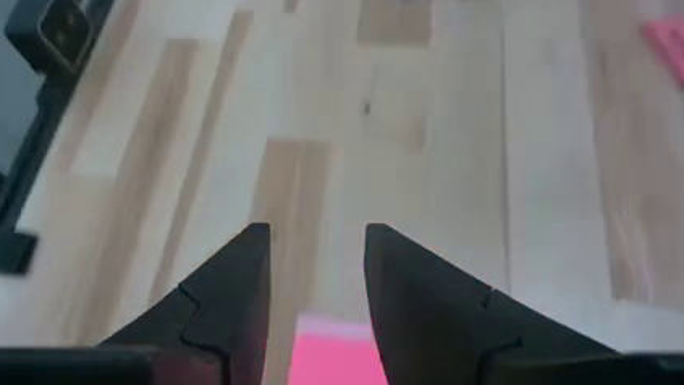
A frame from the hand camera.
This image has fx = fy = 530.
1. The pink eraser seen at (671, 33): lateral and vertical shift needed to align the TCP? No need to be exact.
right 22 cm, up 2 cm
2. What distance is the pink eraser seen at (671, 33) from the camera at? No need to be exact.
30 cm
